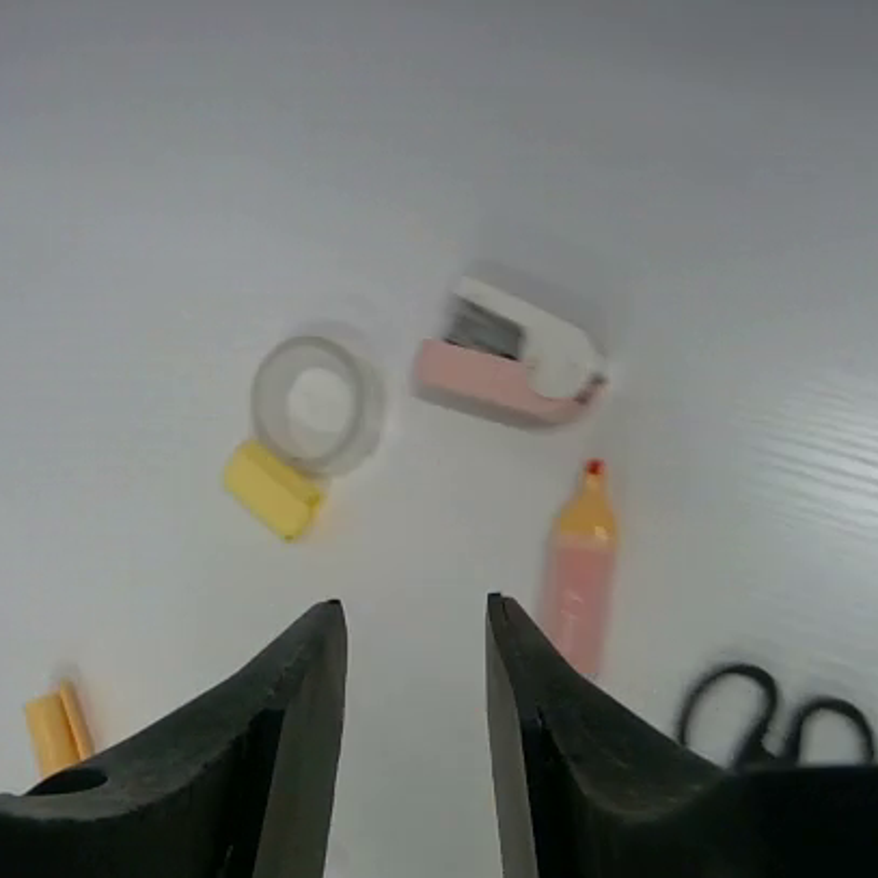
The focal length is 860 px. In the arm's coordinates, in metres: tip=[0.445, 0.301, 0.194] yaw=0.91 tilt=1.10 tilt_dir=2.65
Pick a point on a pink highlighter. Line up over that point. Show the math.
Pink highlighter: at (577, 592)
Where the gripper would land: (582, 644)
Gap right in the picture ~ 0.001 m
Gap up in the picture ~ 0.017 m
Picture right, in the arm's axes = (cos(yaw), sin(yaw)) = (cos(0.91), sin(0.91)) = (0.614, 0.790)
Picture up, in the arm's axes = (-sin(yaw), cos(yaw)) = (-0.790, 0.614)
Move = gap right * picture right + gap up * picture up = 0.001 * (0.614, 0.790) + 0.017 * (-0.790, 0.614) = (-0.013, 0.011) m
New position = tip + move = (0.445, 0.301) + (-0.013, 0.011) = (0.432, 0.312) m
Length of the move = sqrt((-0.013)**2 + 0.011**2) = 0.017 m
Lined up before the move (within 0.02 m)? 0.017 < 0.02, so yes
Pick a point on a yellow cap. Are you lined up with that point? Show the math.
Yellow cap: at (270, 488)
Where the gripper would land: (582, 644)
Gap right in the picture ~ -0.113 m
Gap up in the picture ~ 0.061 m
Picture right, in the arm's axes = (cos(yaw), sin(yaw)) = (cos(0.91), sin(0.91)) = (0.614, 0.790)
Picture up, in the arm's axes = (-sin(yaw), cos(yaw)) = (-0.790, 0.614)
Move = gap right * picture right + gap up * picture up = -0.113 * (0.614, 0.790) + 0.061 * (-0.790, 0.614) = (-0.118, -0.052) m
New position = tip + move = (0.445, 0.301) + (-0.118, -0.052) = (0.327, 0.249) m
Length of the move = sqrt((-0.118)**2 + (-0.052)**2) = 0.129 m
Lined up (within 0.02 m)? 0.129 >= 0.02, so no
